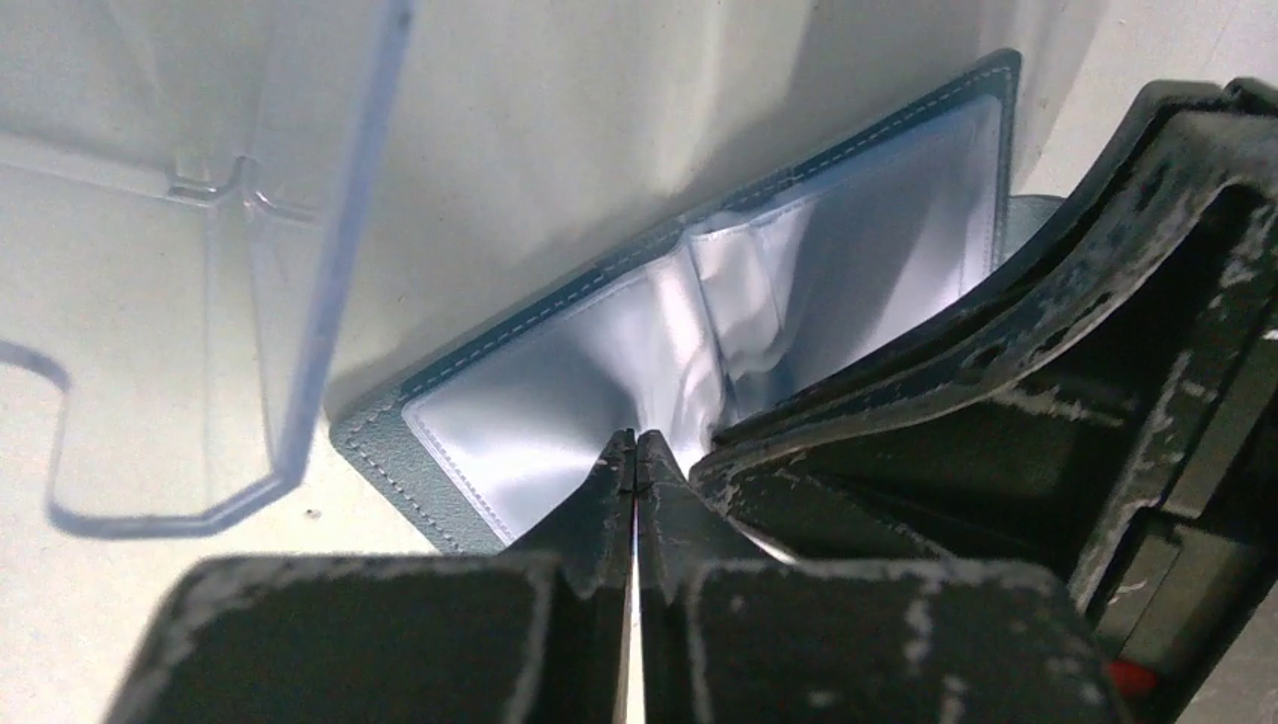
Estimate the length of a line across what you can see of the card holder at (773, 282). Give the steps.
Real size: about 16.9 cm
Edge pixels: (398, 507), (1008, 152)
Apparent size = sqrt((1008 - 398)^2 + (507 - 152)^2) = 706 px
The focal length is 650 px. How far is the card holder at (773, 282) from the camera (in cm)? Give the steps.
Distance from the camera = focal length * real size / apparent size = 650 * 16.9 / 706 = 15.6 cm
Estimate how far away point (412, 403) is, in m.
0.124
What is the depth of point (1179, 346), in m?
0.083
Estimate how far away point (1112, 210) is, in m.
0.096
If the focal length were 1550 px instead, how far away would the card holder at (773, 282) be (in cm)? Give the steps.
Distance from the camera = focal length * real size / apparent size = 1550 * 16.9 / 706 = 37.1 cm
